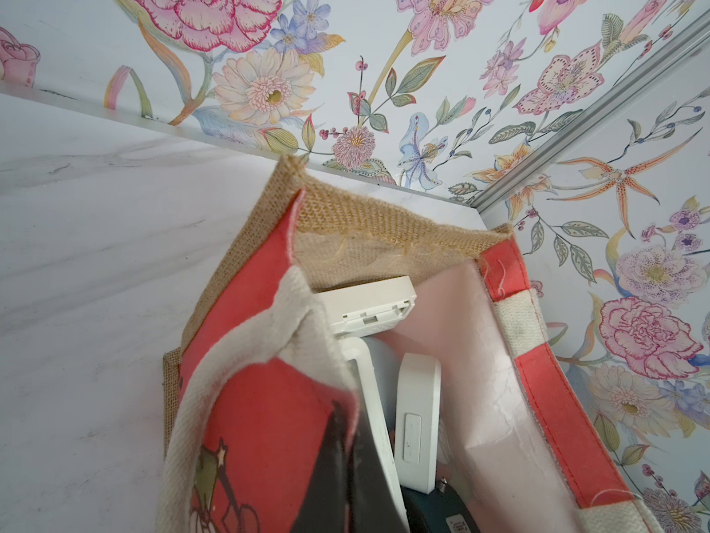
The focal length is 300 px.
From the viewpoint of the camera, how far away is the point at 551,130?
696 mm

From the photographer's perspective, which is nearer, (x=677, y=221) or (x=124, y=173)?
(x=124, y=173)

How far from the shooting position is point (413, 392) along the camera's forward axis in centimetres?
21.7

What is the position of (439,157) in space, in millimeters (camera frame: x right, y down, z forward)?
(187, -226, 659)

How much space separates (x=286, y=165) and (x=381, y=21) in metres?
0.40

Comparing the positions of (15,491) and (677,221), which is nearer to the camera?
(15,491)

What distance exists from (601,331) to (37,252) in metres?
0.91

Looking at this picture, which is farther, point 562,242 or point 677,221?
point 562,242

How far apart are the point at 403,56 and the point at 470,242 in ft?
1.20

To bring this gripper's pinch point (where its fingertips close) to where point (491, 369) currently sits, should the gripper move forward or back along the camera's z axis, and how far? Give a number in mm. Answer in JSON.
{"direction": "forward", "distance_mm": 111}

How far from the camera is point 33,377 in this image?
0.21 m

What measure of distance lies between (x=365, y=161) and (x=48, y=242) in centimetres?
47.7

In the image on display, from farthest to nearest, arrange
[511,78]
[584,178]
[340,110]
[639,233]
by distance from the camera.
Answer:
1. [584,178]
2. [639,233]
3. [511,78]
4. [340,110]

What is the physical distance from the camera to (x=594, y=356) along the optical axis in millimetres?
668

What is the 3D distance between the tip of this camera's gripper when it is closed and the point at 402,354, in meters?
0.17

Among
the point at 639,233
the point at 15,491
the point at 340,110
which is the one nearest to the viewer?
the point at 15,491

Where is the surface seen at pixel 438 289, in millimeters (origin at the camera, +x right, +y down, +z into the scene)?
(67, 17, 243)

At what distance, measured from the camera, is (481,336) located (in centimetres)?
21.2

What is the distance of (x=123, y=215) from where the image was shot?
0.30 m

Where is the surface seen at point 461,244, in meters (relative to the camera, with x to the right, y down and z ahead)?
(0.071, -0.014, 0.201)

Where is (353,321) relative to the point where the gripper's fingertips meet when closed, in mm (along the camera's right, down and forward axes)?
(0, -11, 127)

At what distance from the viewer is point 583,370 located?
0.68 metres

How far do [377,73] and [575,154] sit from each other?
54.5 cm

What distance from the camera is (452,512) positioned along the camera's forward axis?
223 millimetres

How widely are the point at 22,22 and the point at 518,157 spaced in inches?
34.14

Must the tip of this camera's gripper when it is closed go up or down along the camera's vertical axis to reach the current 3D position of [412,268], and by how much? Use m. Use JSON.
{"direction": "up", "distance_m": 0.047}

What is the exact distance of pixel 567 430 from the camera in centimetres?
19.2
